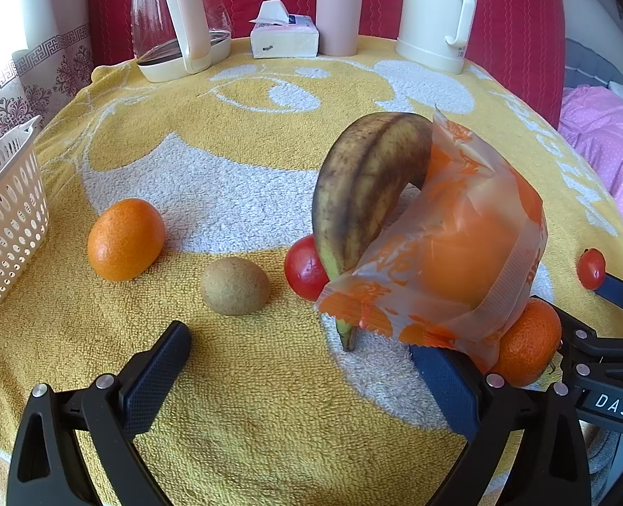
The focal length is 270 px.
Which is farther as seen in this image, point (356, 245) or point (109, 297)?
point (109, 297)

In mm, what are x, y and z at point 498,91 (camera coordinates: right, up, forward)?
(322, 269, 312)

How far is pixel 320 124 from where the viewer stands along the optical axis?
0.650 feet

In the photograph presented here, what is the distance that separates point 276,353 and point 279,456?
0.141 ft

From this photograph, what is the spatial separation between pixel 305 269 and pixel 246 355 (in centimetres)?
4.3

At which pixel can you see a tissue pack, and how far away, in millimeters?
(285, 40), 283 millimeters

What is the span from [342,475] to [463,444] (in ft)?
0.169

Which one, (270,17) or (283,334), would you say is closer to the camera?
(283,334)

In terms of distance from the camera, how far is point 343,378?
99mm

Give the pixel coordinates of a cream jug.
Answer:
[436,14]

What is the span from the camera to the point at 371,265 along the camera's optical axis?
78mm

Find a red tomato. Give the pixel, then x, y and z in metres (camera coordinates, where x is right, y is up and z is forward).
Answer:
(306, 267), at (-0.002, -0.006, 0.106)

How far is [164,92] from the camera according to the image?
9.58 inches

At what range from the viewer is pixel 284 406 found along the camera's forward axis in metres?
0.090

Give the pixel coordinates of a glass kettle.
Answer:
(177, 18)

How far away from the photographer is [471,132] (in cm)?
8.2

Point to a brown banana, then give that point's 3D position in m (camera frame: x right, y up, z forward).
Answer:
(366, 185), at (0.017, 0.021, 0.082)

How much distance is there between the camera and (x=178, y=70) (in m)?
0.271

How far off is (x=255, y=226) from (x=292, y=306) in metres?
0.050

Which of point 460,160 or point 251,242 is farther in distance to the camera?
point 251,242

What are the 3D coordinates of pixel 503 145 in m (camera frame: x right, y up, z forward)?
(0.197, 0.107, 0.207)

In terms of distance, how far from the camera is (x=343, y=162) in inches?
3.26

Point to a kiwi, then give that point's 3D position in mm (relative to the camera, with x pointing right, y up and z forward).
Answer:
(235, 286), at (-29, -13, 100)
